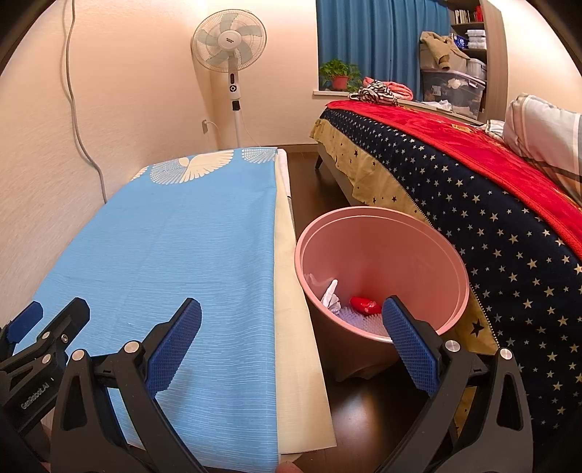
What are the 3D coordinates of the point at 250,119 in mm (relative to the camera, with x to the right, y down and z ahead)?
(-288, -872, 1442)

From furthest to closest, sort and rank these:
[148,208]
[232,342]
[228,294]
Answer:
1. [148,208]
2. [228,294]
3. [232,342]

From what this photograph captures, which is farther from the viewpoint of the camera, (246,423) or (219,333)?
(219,333)

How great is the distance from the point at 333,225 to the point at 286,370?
0.249 m

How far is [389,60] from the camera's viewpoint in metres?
1.578

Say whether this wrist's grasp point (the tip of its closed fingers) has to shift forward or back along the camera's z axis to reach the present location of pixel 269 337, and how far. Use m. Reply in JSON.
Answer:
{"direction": "forward", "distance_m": 0.046}

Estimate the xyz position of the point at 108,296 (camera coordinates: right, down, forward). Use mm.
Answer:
(-240, 76, 216)

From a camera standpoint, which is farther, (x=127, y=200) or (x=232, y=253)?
(x=127, y=200)

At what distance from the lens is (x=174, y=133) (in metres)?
0.827

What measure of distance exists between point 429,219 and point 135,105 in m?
0.865

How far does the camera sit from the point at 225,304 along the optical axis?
0.706ft

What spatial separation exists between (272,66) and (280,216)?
4.788ft

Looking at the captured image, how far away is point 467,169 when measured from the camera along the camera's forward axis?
237 millimetres

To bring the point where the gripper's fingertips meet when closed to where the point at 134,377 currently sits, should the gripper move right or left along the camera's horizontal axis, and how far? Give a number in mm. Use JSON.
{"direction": "left", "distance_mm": 50}

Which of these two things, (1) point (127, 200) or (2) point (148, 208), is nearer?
(2) point (148, 208)

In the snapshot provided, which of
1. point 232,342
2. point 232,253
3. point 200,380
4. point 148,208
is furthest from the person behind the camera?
point 148,208

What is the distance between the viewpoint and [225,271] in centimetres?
25.2

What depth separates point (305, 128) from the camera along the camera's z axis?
154.3 centimetres

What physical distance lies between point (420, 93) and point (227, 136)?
6.922 feet

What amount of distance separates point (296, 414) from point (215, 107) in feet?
5.662

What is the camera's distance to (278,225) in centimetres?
31.8

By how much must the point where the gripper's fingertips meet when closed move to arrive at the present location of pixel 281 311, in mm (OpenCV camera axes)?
(-9, 32, 76)

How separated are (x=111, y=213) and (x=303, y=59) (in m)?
1.536

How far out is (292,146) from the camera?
162.1 cm

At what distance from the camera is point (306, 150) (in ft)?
5.448

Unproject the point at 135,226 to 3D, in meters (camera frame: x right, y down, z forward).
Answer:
(-0.288, -0.023, 0.343)

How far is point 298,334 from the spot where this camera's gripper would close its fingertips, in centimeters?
7.4
